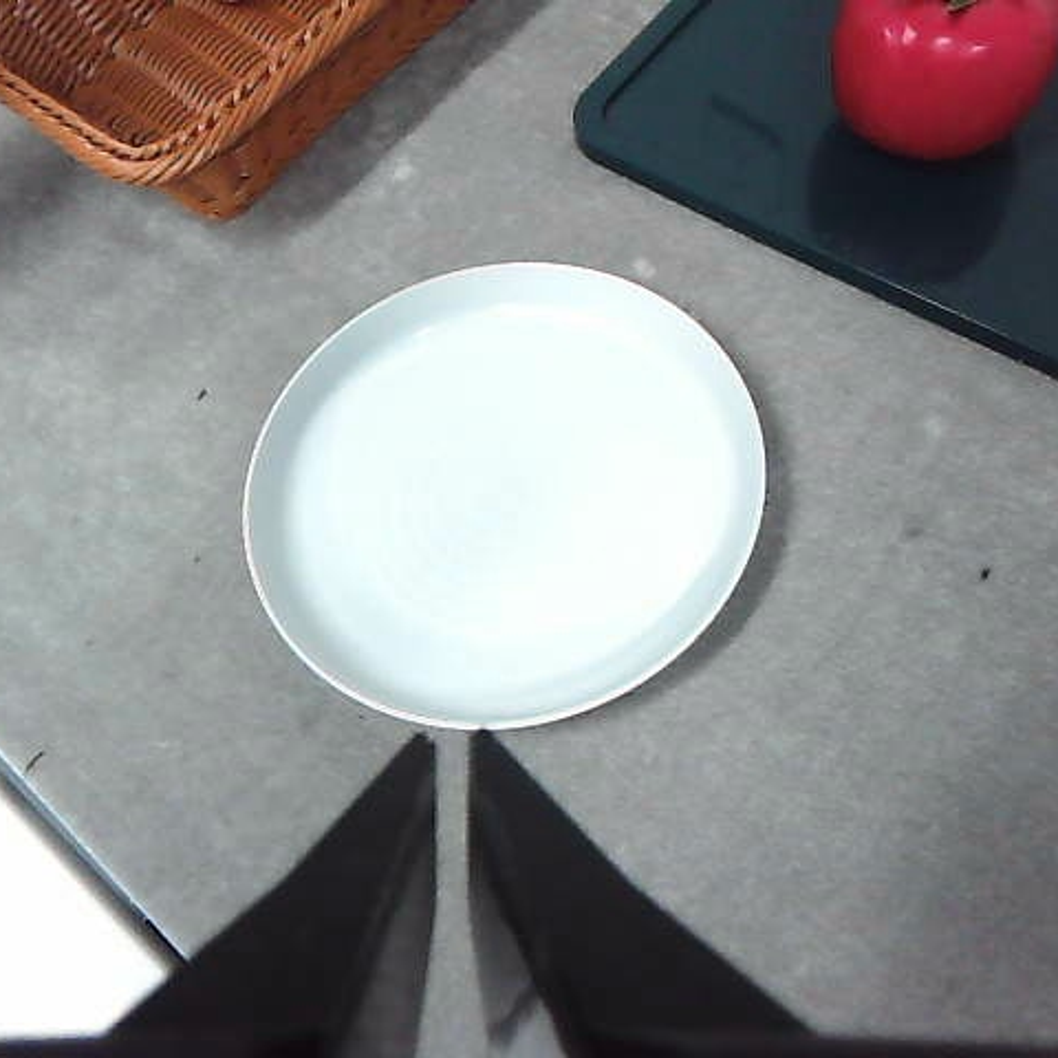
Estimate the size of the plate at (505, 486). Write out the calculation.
True size ≈ 18.5 cm
Opposite edges: (245, 495), (763, 495)
Size in the image = 763 - 245 = 518 px
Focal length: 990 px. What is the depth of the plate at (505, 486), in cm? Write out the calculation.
Depth = focal length · true size / size in the image = 990 · 18.5 / 518 = 35.4 cm
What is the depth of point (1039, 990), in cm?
26.9
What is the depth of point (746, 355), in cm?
37.3
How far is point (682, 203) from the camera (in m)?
0.408
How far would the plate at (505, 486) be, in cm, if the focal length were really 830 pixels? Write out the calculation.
Depth = focal length · true size / size in the image = 830 · 18.5 / 518 = 29.6 cm
